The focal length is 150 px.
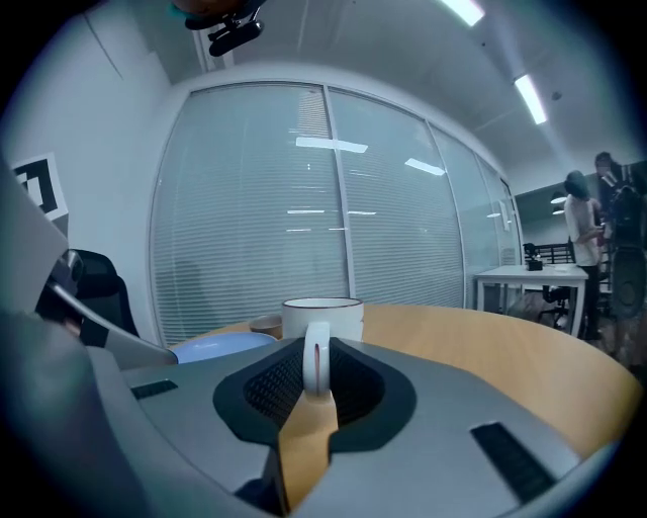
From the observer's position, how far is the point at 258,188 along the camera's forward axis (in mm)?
738

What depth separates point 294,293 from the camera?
2.474ft

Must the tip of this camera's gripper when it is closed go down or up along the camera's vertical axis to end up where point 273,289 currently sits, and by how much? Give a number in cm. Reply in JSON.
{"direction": "down", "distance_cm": 8.8}

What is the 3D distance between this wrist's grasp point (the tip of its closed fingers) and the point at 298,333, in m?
0.015

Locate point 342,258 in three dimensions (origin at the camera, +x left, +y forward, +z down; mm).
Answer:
(-107, 820, -15)

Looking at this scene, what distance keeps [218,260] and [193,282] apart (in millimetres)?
183

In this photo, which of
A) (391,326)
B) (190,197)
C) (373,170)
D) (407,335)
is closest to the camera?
(407,335)

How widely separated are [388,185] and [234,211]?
0.941 metres

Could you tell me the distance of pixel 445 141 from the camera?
1144mm

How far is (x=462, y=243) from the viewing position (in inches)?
41.34

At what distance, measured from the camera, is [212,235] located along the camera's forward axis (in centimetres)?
67.5

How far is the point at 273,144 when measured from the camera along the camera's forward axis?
30.05 inches

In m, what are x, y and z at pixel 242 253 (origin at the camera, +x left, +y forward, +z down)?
(0.396, 0.707, -0.039)

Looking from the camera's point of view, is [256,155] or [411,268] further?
[411,268]

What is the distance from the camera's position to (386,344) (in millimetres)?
335

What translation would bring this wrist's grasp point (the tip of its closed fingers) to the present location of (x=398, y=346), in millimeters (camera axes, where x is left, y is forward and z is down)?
(-190, 210, 151)

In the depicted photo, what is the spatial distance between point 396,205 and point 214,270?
43.99 inches

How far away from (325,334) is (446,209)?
1454 millimetres

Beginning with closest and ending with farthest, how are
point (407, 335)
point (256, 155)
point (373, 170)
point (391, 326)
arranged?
point (407, 335), point (391, 326), point (256, 155), point (373, 170)

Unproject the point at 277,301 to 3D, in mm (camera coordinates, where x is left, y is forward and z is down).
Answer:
(223, 733, 203)

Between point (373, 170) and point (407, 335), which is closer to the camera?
point (407, 335)

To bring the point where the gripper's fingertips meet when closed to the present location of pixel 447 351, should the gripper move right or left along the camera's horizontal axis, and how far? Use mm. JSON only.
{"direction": "right", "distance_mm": 278}

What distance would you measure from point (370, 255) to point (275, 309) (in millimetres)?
583

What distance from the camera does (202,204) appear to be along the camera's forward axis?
66.6 centimetres

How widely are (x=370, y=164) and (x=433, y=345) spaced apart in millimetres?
1021

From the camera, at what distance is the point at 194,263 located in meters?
0.647

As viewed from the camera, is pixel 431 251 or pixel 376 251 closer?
pixel 376 251
